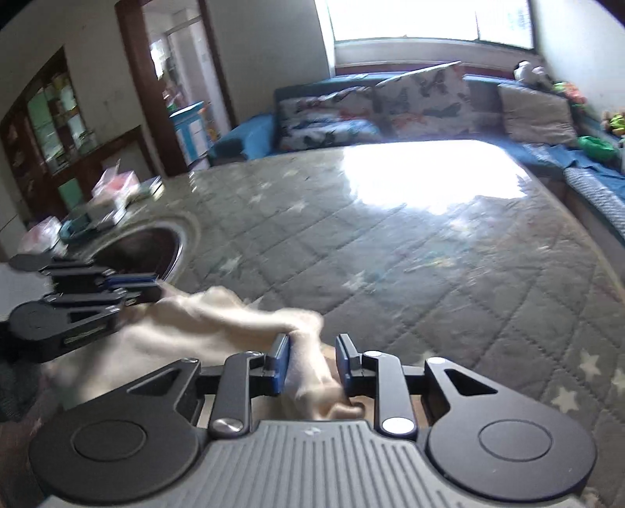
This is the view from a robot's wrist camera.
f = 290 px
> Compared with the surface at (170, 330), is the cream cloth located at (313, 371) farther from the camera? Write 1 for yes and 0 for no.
0
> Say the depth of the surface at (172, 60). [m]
approx. 2.852 m
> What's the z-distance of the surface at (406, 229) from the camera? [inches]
approx. 10.8 in
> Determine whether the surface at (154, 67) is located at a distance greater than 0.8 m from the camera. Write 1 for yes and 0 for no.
1
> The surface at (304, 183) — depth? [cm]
approx. 40.3 cm
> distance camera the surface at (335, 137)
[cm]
approx. 149.6 cm
